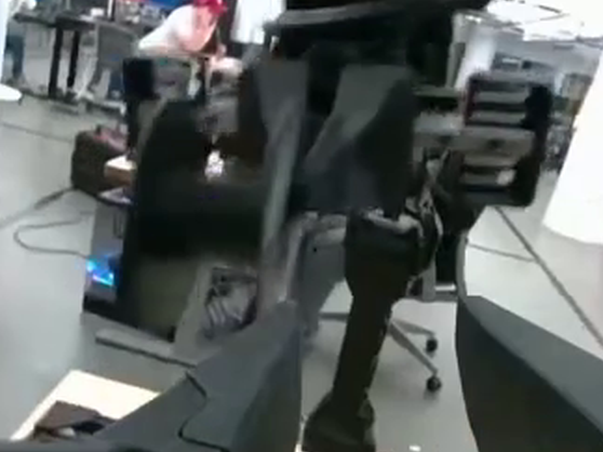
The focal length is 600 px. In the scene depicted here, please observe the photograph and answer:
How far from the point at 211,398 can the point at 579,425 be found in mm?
40

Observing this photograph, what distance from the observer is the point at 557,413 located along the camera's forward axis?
0.067 meters

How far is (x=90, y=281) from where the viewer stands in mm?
2873

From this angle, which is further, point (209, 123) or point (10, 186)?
point (10, 186)

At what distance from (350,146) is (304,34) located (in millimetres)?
69

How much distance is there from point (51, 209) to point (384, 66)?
403.2 centimetres

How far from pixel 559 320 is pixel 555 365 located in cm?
407.6

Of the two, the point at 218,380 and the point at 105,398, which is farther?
the point at 105,398

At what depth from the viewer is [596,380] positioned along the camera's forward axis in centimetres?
7.0

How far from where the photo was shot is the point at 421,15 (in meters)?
0.263

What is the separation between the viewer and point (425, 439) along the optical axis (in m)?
2.451

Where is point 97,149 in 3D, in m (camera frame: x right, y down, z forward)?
(-1.391, -0.522, 4.152)

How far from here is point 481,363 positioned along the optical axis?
9.1 cm

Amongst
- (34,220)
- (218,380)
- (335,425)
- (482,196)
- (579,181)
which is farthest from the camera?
(579,181)

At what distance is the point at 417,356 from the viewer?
3054 mm

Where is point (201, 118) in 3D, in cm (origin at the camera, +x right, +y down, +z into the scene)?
(-4.5, -4.8, 27.2)

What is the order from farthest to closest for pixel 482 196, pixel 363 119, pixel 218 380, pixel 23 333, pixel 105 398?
pixel 23 333 → pixel 105 398 → pixel 482 196 → pixel 363 119 → pixel 218 380

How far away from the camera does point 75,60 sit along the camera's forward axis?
17.921ft

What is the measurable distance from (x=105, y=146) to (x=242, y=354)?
4294 millimetres

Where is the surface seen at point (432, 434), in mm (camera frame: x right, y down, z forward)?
(548, 870, 2505)

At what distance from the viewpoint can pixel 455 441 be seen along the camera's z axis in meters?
2.479

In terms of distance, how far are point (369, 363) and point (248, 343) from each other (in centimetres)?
61.8

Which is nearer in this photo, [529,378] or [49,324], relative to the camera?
[529,378]
